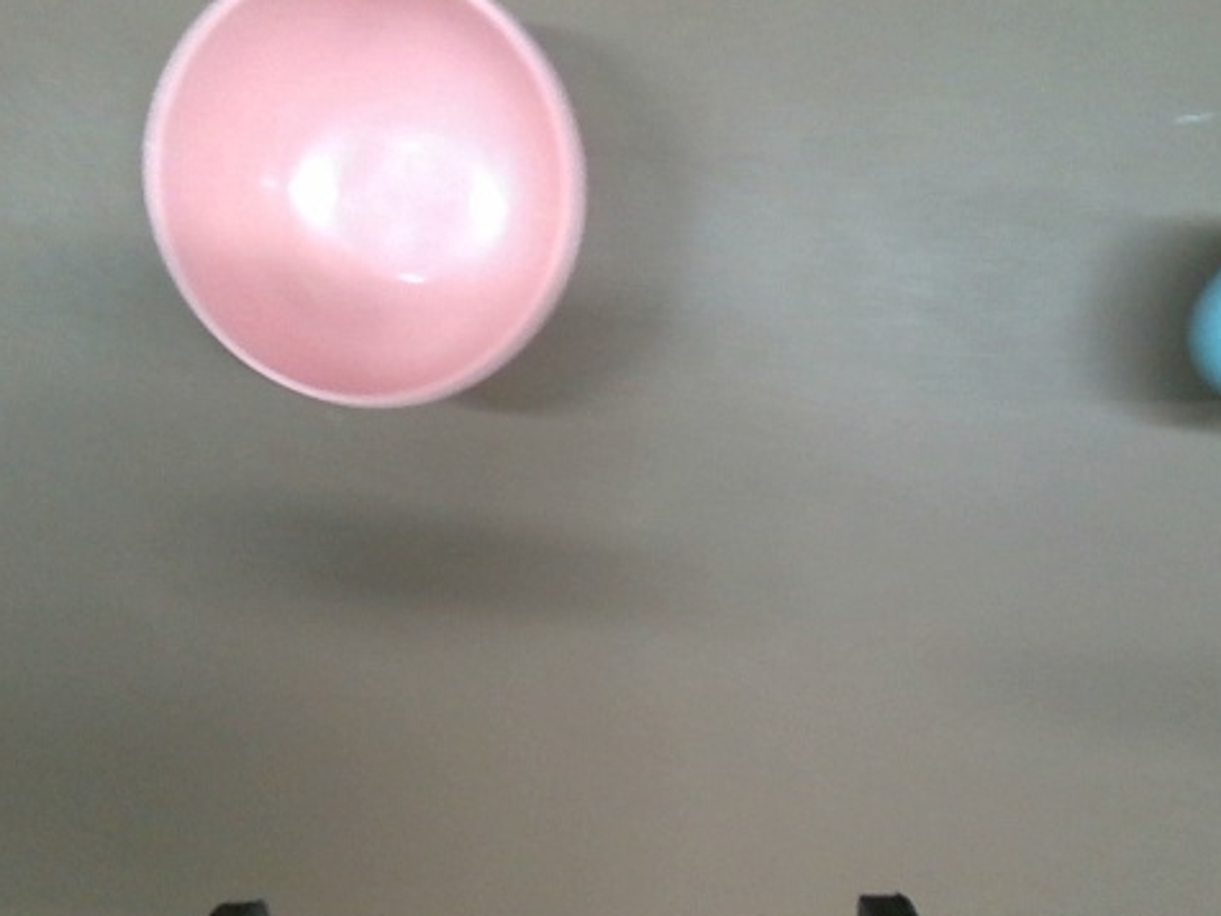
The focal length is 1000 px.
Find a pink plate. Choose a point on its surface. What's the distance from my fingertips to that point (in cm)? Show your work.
Where the fingertips would meet: at (569, 909), depth: about 16.4 cm
Pink plate: at (362, 152), depth: about 34.5 cm
Forward = object depth - fingertip depth = 34.5 - 16.4 = 18.1 cm
Right of the fingertips: about -8.4 cm
Down from the fingertips: about -19.8 cm
Distance = sqrt(forward^2 + right^2 + down^2) = sqrt(18.1^2 + (-8.4)^2 + (-19.8)^2) = 28.1 cm
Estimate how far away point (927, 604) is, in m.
0.388
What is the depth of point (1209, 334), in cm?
35.4
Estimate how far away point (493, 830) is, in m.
0.417
